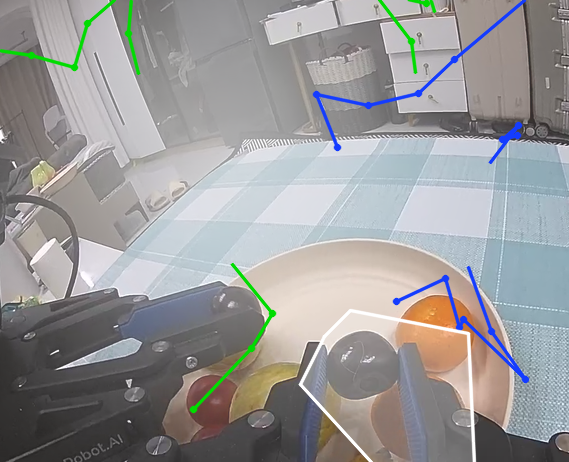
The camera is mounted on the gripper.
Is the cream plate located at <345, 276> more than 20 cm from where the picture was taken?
yes

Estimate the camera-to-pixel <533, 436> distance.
approx. 11.6 cm

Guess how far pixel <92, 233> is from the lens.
approx. 128.2 cm

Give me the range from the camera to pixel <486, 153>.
approx. 35.6 cm

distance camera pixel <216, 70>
approx. 212.7 cm

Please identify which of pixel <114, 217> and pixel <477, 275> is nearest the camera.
pixel <477, 275>

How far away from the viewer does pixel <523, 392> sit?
approx. 13.8 cm

